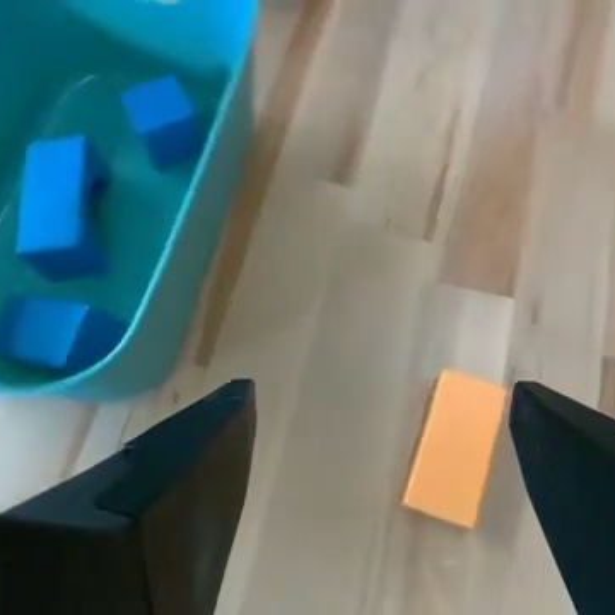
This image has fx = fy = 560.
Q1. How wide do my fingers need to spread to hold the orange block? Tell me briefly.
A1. 30mm, roughly.

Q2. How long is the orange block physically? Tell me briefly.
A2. Around 60mm, longest side.

